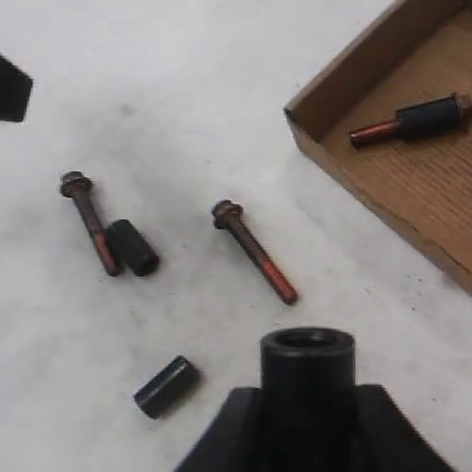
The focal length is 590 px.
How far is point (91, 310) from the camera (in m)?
0.37
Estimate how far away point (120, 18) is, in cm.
44.2
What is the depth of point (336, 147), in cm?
37.6
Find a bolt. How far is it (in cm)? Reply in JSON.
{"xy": [226, 212], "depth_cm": 35.8}
